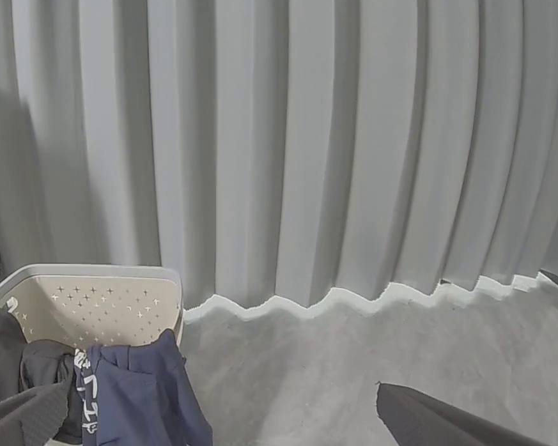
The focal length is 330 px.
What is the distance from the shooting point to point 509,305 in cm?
120.1

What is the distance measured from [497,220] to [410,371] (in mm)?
685

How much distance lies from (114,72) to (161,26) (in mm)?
179

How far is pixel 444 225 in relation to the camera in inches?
43.49

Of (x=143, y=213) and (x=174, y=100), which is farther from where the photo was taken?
(x=143, y=213)

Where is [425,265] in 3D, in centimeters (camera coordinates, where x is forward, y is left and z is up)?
(117.1, -52.7, -15.0)

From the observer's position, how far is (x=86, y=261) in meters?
0.971

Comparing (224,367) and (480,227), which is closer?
(224,367)

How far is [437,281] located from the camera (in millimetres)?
1186

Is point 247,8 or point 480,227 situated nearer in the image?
point 247,8

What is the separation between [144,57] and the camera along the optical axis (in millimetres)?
807

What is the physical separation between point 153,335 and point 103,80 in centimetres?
67.9

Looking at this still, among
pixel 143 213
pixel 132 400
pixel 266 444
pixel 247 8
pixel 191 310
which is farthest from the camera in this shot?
pixel 191 310

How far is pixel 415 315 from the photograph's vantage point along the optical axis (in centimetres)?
113.5

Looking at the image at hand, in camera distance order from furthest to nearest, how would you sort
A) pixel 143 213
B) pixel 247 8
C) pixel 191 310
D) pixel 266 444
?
pixel 191 310 > pixel 143 213 > pixel 247 8 > pixel 266 444

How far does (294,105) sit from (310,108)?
5.1cm

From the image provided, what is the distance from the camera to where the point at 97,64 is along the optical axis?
770mm

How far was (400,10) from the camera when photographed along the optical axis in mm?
840

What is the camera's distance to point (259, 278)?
3.483 ft

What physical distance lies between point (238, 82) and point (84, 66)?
45.2 centimetres

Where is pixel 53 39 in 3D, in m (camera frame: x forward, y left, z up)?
(0.707, 0.600, 0.517)

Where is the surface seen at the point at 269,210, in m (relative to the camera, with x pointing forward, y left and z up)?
(0.997, 0.028, 0.037)

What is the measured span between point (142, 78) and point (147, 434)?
84.8 cm
